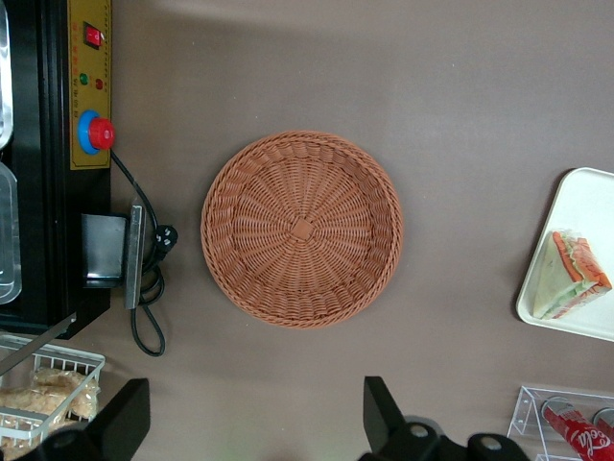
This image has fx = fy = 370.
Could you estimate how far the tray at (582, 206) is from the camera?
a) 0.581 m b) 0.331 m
a
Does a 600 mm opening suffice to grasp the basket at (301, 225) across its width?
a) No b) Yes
b
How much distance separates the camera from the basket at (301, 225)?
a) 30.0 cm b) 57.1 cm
b
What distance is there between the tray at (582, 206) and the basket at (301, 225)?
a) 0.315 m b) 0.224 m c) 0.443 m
c
